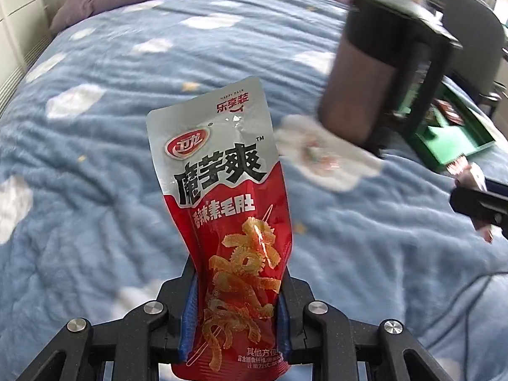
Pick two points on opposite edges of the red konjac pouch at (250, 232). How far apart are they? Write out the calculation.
Physical size ≈ 4.5 cm
Endpoints: (183, 239), (291, 228)
Size in the image = √((291 - 183)² + (239 - 228)²) = 109 px
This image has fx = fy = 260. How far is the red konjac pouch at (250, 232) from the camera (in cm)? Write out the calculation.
Distance from the camera = focal length × physical size / size in the image = 260 × 4.5 / 109 = 10.7 cm
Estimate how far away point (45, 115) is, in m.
0.418
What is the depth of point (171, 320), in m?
0.073
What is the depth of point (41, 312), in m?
0.231
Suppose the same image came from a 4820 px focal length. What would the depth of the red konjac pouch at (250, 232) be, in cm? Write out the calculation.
Distance from the camera = focal length × physical size / size in the image = 4820 × 4.5 / 109 = 199.0 cm
